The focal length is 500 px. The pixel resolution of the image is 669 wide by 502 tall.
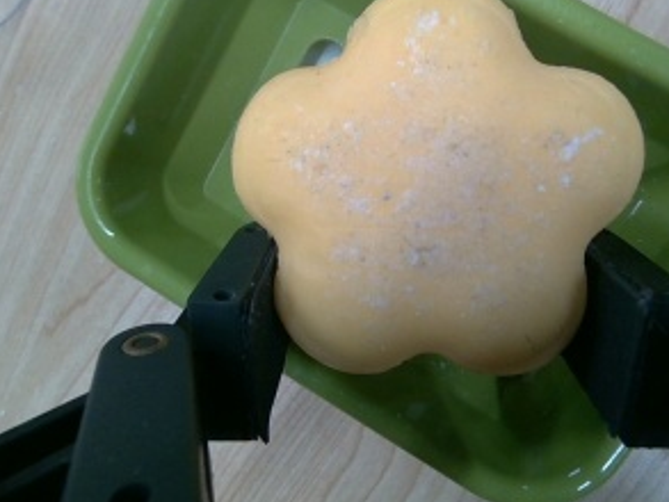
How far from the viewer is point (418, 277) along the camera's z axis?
0.06 m

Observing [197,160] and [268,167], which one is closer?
[268,167]

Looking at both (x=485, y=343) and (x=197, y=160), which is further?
(x=197, y=160)

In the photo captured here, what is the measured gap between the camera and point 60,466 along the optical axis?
64mm

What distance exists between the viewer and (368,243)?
6.2 cm

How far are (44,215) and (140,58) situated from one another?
0.252ft

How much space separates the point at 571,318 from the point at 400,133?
0.115ft

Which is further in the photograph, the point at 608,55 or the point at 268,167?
the point at 608,55

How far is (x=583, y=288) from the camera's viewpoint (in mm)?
67

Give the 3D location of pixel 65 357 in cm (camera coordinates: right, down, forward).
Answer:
(-8.2, 3.3, 15.8)

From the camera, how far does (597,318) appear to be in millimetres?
71

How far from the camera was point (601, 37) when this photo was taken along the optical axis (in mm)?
84

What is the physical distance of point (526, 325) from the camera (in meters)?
0.06

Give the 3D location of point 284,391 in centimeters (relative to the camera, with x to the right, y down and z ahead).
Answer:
(-1.4, 4.0, 14.4)

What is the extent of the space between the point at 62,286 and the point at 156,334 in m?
0.10

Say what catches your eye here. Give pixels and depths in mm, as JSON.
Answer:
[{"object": "orange flower-shaped soap", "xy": [439, 172], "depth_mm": 60}]

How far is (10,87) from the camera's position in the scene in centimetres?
15.0
